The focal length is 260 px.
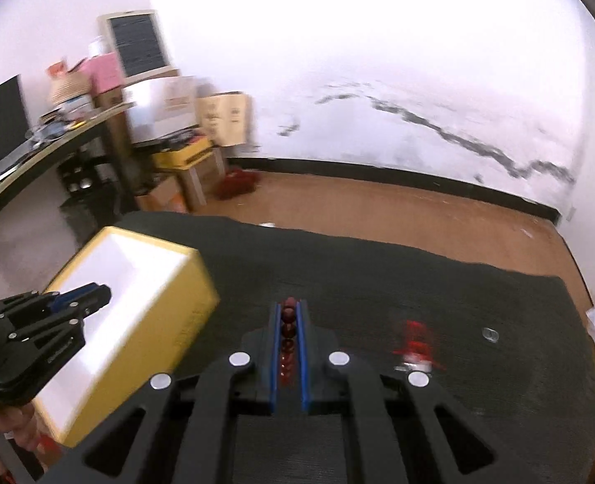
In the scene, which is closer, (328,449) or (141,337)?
(328,449)

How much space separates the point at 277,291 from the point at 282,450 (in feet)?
0.773

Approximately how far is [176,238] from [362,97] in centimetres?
124.7

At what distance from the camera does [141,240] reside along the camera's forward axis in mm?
358

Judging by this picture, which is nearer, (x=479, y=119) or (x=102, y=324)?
(x=102, y=324)

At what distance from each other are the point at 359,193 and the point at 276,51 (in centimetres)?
98.6

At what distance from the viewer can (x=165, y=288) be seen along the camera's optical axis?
10.75 inches

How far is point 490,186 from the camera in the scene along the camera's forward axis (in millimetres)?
1238

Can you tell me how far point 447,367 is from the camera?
0.262 metres

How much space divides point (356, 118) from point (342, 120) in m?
0.088

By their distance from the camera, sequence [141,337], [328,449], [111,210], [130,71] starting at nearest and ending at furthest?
1. [328,449]
2. [141,337]
3. [111,210]
4. [130,71]

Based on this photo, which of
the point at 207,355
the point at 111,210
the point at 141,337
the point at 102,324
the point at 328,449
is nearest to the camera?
the point at 328,449

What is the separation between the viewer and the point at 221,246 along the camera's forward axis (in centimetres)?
48.3

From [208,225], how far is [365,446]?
0.550 meters

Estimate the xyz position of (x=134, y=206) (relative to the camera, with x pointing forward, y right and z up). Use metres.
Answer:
(0.968, -0.731, 0.165)

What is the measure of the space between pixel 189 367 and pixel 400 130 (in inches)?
58.04

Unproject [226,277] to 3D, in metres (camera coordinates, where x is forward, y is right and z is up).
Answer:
(0.420, -0.121, -0.060)

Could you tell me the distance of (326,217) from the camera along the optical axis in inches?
50.84

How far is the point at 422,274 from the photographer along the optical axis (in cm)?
38.7

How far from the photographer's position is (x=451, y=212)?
4.096 feet

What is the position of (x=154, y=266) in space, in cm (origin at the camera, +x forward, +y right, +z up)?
(40.5, -25.7, -4.3)

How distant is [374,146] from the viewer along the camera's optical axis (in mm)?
1400
